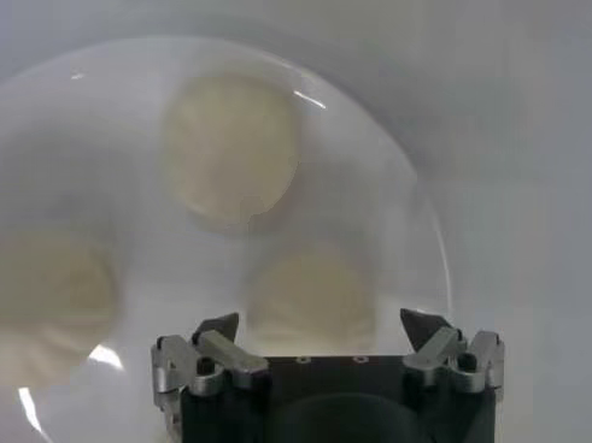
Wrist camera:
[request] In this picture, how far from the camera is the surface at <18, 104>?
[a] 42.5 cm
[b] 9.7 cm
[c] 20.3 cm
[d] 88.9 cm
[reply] c
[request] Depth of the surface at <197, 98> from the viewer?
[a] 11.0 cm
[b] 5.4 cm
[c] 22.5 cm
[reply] c
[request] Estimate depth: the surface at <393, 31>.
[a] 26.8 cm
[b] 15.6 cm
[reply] a
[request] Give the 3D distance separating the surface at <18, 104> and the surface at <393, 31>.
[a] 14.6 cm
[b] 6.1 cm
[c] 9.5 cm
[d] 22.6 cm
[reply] d
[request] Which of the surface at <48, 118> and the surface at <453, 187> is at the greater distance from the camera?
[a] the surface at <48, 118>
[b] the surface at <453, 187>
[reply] b
